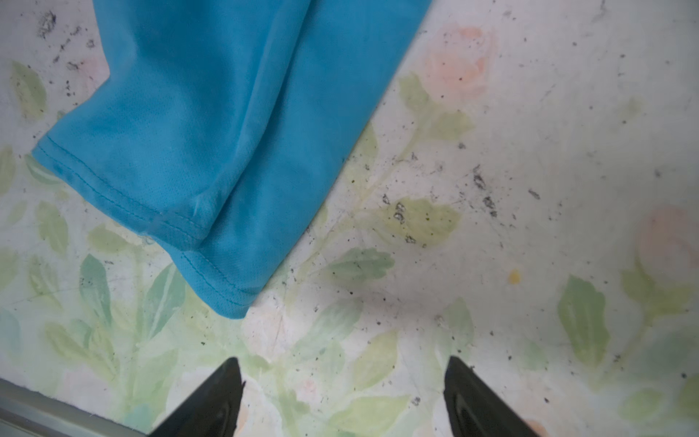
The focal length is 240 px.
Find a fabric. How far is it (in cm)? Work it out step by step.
Pixel: (207, 144)
Endpoints: (100, 32), (341, 166)
Size in the image = √((341 − 100)² + (166 − 32)²) = 276 px
Real size ≈ 16.3 cm
Depth = focal length × real size ÷ size in the image = 240 × 16.3 ÷ 276 = 14.2 cm
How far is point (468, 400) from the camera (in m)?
0.072
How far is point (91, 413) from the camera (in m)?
0.177
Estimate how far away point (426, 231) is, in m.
0.155
